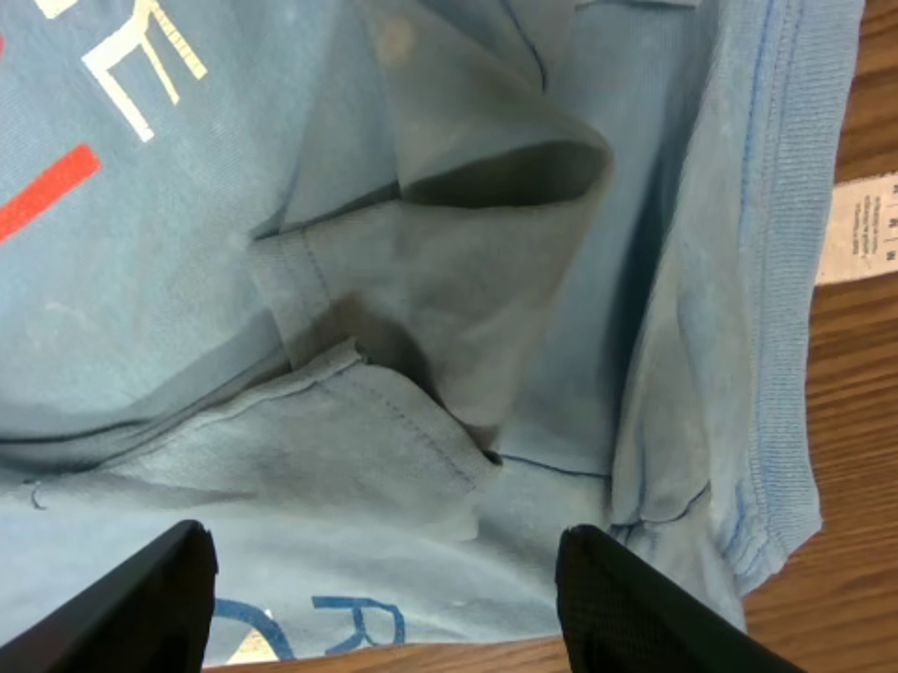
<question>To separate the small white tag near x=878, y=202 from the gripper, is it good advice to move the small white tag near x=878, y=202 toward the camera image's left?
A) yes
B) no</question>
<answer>B</answer>
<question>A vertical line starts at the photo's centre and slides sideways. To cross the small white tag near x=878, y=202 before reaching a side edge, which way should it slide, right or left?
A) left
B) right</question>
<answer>B</answer>
